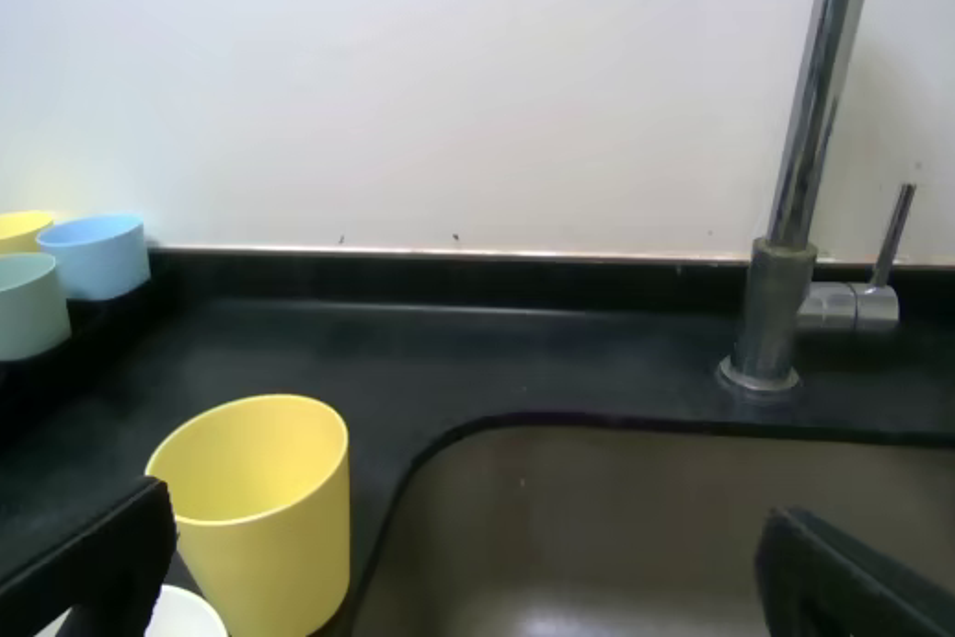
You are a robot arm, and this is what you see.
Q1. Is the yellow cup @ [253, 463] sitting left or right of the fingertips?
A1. Left.

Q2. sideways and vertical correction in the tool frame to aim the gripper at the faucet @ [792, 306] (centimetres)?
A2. 19 centimetres right and 10 centimetres down.

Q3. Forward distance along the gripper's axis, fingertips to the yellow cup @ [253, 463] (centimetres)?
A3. 13 centimetres.

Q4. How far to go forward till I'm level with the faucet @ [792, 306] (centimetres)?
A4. 25 centimetres.

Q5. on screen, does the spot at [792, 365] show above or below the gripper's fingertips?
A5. Above.

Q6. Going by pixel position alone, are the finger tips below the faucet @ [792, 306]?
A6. Yes.

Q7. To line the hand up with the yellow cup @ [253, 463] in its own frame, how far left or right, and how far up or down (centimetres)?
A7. 10 centimetres left and 12 centimetres down.

